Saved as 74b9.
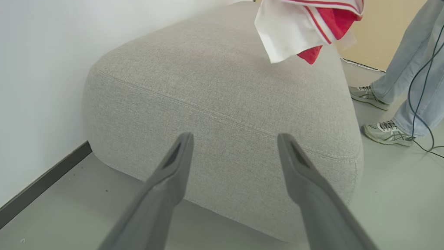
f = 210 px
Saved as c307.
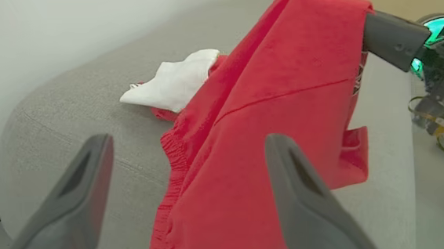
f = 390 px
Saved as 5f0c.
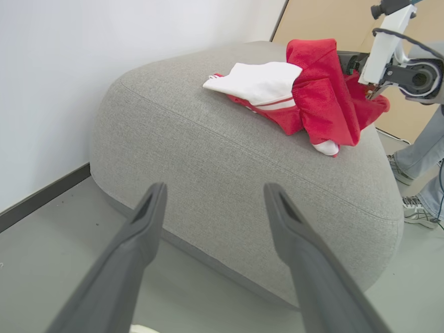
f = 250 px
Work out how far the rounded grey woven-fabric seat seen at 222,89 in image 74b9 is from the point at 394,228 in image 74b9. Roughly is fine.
70 centimeters
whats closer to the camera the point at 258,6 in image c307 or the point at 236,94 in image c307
the point at 236,94 in image c307
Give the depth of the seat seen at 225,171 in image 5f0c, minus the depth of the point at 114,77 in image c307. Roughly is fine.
-19 centimeters
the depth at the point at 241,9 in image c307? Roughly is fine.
95 centimeters
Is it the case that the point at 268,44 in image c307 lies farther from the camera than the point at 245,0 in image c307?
no
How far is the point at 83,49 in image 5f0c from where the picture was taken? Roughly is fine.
44 centimeters
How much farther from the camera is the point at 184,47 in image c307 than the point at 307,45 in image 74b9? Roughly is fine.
36 centimeters
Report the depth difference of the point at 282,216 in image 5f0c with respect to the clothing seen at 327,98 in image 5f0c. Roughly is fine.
-24 centimeters
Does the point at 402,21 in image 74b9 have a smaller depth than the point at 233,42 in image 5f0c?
no
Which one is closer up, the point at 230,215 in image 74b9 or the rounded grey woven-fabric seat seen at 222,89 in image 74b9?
the rounded grey woven-fabric seat seen at 222,89 in image 74b9
